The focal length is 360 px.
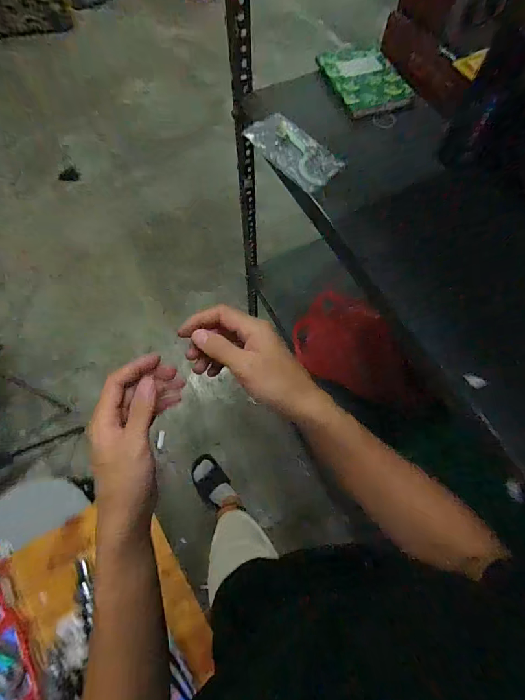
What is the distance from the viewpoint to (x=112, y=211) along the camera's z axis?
201.9 centimetres

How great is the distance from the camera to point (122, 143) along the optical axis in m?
2.33

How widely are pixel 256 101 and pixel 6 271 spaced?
160.6cm

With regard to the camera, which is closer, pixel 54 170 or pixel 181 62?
pixel 54 170

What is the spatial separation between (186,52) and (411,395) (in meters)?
2.56

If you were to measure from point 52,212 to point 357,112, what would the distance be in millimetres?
1918

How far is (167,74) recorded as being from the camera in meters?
2.28

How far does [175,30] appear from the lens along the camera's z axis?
85.41 inches

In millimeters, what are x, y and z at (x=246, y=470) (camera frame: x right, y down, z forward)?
(-61, 463, 1402)

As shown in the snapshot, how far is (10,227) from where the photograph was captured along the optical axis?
192.6cm

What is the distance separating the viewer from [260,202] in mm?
865

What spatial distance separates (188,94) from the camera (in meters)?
2.35

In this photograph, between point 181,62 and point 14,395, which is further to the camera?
point 181,62

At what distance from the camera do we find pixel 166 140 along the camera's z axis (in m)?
2.42

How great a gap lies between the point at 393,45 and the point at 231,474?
1.31 m

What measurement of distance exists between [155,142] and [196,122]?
0.990ft

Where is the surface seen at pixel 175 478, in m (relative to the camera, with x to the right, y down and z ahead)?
(-0.341, 0.503, 1.426)

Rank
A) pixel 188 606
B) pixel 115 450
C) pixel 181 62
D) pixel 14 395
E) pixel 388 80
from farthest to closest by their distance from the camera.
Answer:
pixel 181 62, pixel 14 395, pixel 188 606, pixel 388 80, pixel 115 450

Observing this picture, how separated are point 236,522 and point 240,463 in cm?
65.3

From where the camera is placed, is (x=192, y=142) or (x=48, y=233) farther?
(x=192, y=142)

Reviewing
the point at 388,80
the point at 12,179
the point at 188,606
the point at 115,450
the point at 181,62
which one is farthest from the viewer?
the point at 181,62

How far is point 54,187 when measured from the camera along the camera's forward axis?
6.399 feet

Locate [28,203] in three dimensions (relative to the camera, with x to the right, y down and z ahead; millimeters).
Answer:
(-1245, -777, 1937)
